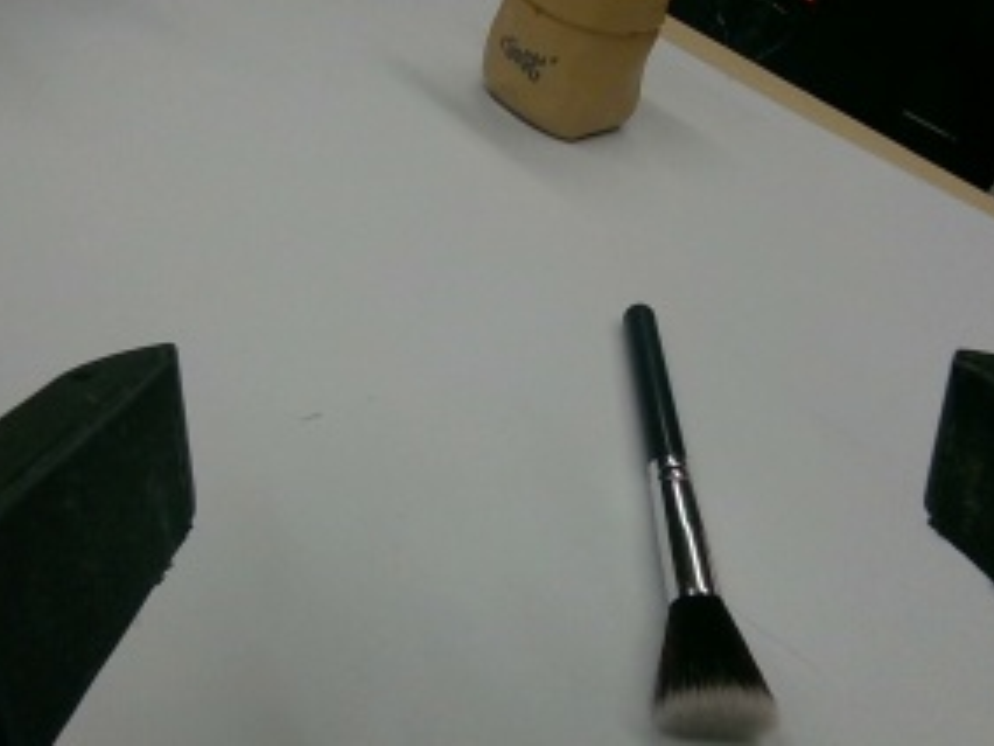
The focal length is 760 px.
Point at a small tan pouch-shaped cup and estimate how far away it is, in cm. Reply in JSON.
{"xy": [582, 8], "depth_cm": 34.3}
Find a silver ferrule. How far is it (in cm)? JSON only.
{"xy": [677, 509], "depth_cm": 21.6}
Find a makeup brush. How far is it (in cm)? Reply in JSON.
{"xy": [712, 695], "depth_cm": 16.9}
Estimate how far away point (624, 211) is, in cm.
34.9
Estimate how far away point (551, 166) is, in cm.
36.7
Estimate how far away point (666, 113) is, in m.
0.44
